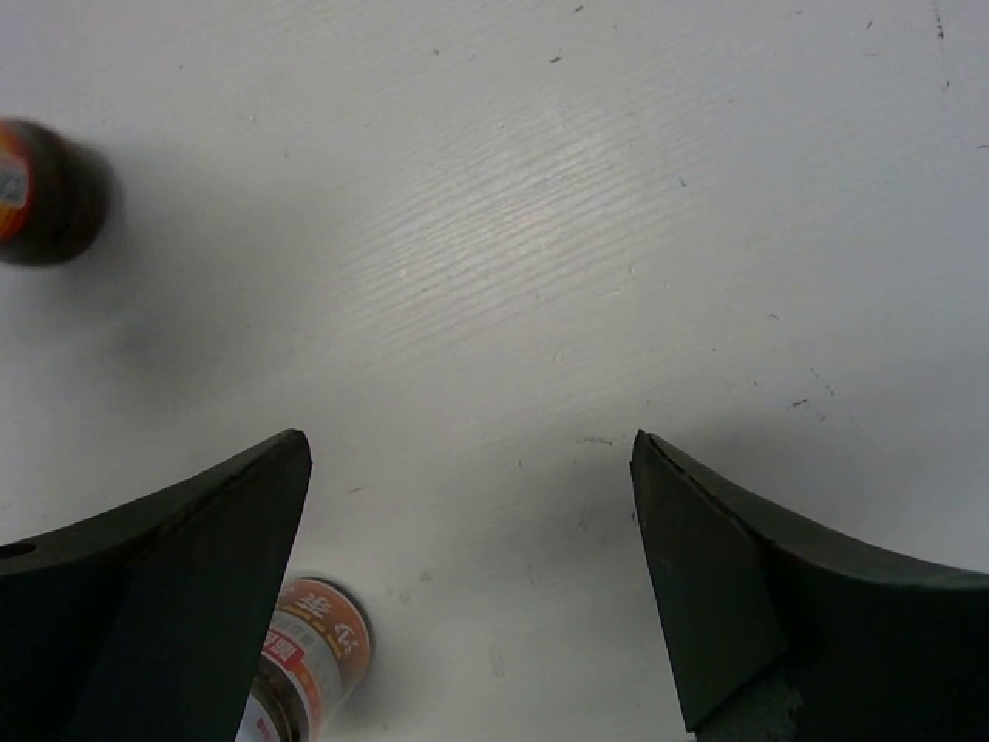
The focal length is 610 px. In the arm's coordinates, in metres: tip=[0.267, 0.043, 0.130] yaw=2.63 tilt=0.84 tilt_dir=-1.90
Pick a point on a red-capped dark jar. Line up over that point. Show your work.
Red-capped dark jar: pixel (53, 181)
Going straight down, the gripper lands at: (535, 401)
Offset right in the image ≈ -0.211 m
Offset up in the image ≈ 0.096 m
Image right, in the arm's axes = (cos(yaw), sin(yaw)) = (cos(2.63), sin(2.63)) = (-0.872, 0.490)
Image up, in the arm's axes = (-sin(yaw), cos(yaw)) = (-0.490, -0.872)
Move = offset right × image right + offset up × image up = -0.211 × (-0.872, 0.490) + 0.096 × (-0.490, -0.872) = (0.137, -0.187) m
New position = tip + move = (0.267, 0.043) + (0.137, -0.187) = (0.404, -0.144) m
Distance to move = √(0.137² + (-0.187)²) = 0.232 m
Already lined up (within 0.02 m)? 0.232 ≥ 0.02, so no
